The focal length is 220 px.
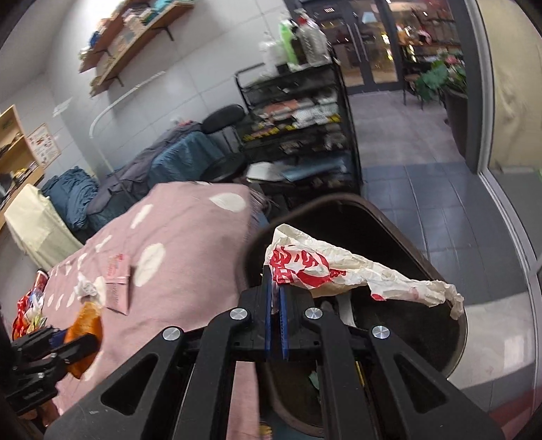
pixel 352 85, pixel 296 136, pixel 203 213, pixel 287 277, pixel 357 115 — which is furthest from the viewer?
pixel 352 85

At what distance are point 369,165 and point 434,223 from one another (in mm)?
784

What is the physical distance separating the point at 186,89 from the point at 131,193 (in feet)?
2.647

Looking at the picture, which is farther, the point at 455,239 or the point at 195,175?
the point at 195,175

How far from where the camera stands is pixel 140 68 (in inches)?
43.57

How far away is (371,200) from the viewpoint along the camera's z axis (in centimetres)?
122.0

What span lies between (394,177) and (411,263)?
1.343m

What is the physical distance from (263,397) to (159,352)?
16.1cm

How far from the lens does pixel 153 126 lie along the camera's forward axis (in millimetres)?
1493

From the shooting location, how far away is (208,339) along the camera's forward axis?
65mm

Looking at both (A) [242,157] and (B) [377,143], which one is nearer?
(A) [242,157]

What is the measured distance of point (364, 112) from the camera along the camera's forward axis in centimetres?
254.3

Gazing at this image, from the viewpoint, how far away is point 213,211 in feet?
1.169

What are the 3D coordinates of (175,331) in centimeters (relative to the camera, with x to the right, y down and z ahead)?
(-3.6, 4.2, 6.7)

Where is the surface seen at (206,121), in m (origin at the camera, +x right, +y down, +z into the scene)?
(-0.415, -0.628, 1.235)

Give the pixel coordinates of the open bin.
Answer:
(456, 336)

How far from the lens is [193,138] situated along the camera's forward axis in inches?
45.23

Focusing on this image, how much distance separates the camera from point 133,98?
4.330ft
